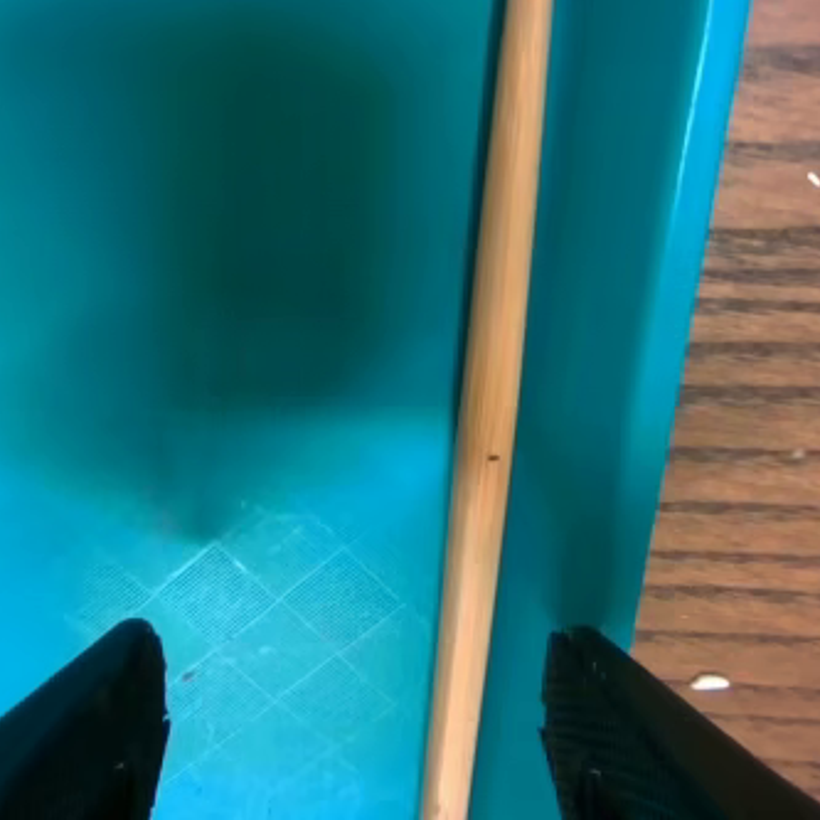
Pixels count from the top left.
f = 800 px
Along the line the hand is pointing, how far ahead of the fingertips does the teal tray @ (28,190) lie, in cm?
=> 2.6 cm
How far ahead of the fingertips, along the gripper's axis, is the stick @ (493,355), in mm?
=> 17 mm
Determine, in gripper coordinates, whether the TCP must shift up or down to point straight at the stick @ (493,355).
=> Up
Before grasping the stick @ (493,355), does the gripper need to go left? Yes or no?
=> No
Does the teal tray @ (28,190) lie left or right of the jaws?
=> Left
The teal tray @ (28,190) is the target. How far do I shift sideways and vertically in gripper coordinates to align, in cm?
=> Left 4.0 cm, up 5.1 cm
